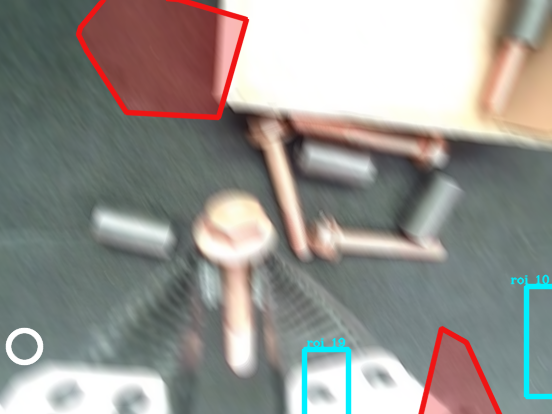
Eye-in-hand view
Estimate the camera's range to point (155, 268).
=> 189 mm.
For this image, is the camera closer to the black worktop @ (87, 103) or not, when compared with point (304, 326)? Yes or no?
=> No.
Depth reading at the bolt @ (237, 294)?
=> 124 mm.
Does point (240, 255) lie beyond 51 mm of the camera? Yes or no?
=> Yes.
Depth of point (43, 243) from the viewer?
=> 182 mm.
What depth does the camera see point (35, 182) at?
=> 173 mm.
